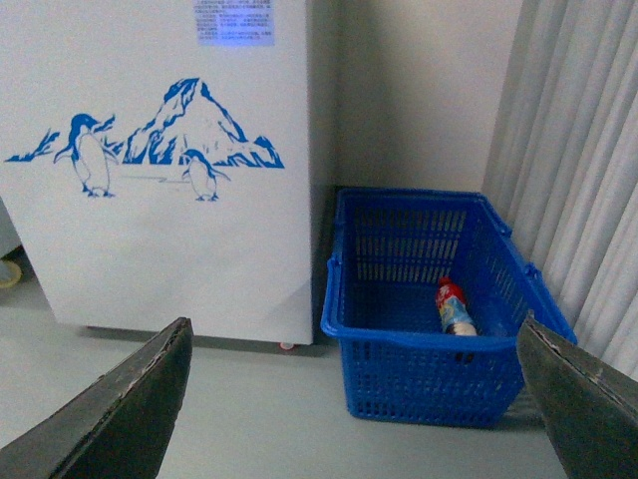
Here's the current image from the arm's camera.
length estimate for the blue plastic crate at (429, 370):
46.5 centimetres
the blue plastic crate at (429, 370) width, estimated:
32.5 centimetres
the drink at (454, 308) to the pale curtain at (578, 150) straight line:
35.8 centimetres
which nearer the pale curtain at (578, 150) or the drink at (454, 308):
the pale curtain
